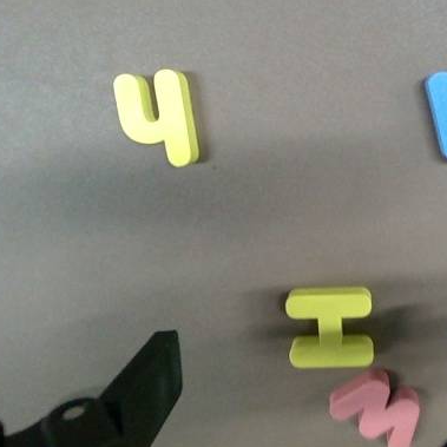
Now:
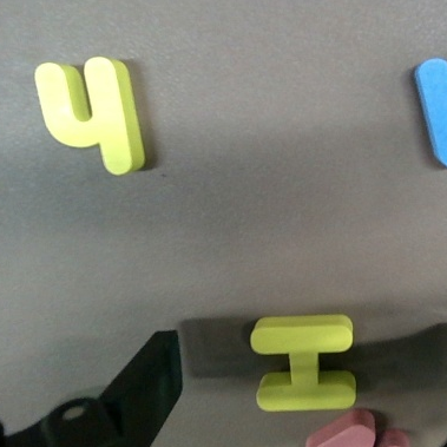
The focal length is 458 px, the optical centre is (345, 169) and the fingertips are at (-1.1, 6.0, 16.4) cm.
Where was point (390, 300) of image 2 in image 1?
[403, 274]
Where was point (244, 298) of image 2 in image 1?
[280, 272]
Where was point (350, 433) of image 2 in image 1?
[368, 388]
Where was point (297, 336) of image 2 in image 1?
[324, 303]
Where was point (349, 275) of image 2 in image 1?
[369, 253]
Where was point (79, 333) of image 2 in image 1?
[138, 301]
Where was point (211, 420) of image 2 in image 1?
[250, 376]
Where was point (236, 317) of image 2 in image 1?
[273, 288]
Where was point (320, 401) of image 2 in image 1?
[343, 360]
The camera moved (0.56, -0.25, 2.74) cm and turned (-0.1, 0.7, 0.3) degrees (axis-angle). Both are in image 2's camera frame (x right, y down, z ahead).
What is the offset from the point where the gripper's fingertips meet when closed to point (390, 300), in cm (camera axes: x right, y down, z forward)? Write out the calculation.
Match in image 1: (403, 274)
Lens distortion: small
Without the rotation = (403, 274) rotated by (0.1, -0.7, -0.3) degrees = (398, 273)
Shift in y = 273 - 300 = -27 px
Pixels from centre = 273 - 169 = 104 px
Depth = (focal length * move down - pixels from centre * move ahead) / shift = (458 * (-0.25) - 104 * 2.74) / (-27) = (-114.5 - 284.96) / (-27) = -399.46 / (-27) = 14.8 cm
Right of the camera = (x - centre x) * depth / focal length = (390 - 345) * 14.8 / 458 = 1.5 cm
Down from the camera = (y - centre y) * depth / focal length = (300 - 169) * 14.8 / 458 = 4.2 cm
From the fingertips = (right, down, depth) - fingertips = (1.5, 4.2, 14.8) - (-1.1, 6.0, 16.4) = (2.6, -1.8, -1.6) cm
Between the fingers? no
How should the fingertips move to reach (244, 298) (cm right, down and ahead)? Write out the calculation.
Match in image 1: (280, 272)
Lens distortion: small
Without the rotation = (280, 272) rotated by (0.1, -0.7, -0.3) degrees = (275, 272)
Shift in x = 275 - 244 = 31 px
Pixels from centre = 275 - 345 = -70 px
Depth = (focal length * move right - pixels from centre * move ahead) / shift = (458 * 0.56 - (-70) * 2.74) / 31 = (256.48 - (-191.8)) / 31 = 448.28 / 31 = 14.5 cm
Right of the camera = (x - centre x) * depth / focal length = (244 - 345) * 14.5 / 458 = -3.2 cm
Down from the camera = (y - centre y) * depth / focal length = (298 - 169) * 14.5 / 458 = 4.1 cm
From the fingertips = (right, down, depth) - fingertips = (-3.2, 4.1, 14.5) - (-1.1, 6.0, 16.4) = (-2.1, -1.9, -1.9) cm
Between the fingers? no
